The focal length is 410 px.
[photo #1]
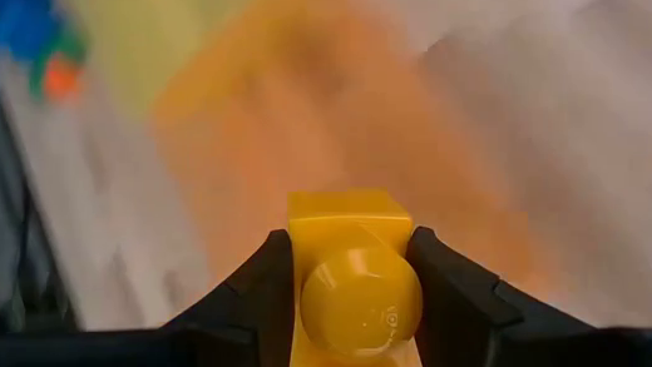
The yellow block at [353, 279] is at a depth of 3.3in.
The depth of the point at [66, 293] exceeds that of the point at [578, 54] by 8.2in.
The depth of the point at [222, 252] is 14.1in.
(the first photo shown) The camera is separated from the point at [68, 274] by 18.0in.
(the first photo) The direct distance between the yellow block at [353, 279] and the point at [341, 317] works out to 0.3in.
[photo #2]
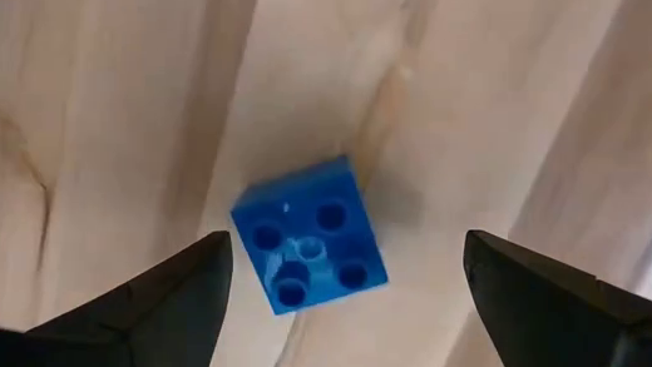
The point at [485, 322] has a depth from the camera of 3.8in.
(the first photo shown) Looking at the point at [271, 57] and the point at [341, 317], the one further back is the point at [271, 57].
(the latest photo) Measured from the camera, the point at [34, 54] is 4.2in away.
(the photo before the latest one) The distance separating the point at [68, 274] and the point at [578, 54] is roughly 20.7in.
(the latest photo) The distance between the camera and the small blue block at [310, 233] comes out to 3.9in.
